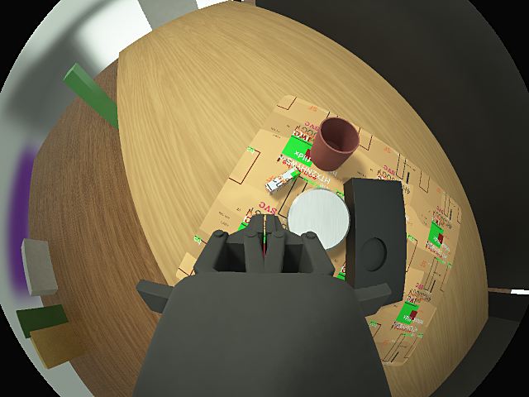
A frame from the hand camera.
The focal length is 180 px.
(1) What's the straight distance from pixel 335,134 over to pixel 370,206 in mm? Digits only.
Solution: 121
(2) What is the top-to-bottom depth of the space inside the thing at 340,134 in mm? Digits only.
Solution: 61
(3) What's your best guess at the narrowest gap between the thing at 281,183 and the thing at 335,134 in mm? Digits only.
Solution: 33
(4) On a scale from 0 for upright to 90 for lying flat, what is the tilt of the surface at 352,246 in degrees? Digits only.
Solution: 2
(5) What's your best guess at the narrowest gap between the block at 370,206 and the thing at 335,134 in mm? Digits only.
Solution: 25
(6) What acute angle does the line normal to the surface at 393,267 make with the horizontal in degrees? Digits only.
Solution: 90
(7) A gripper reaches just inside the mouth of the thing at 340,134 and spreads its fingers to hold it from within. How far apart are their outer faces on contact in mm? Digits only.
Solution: 54
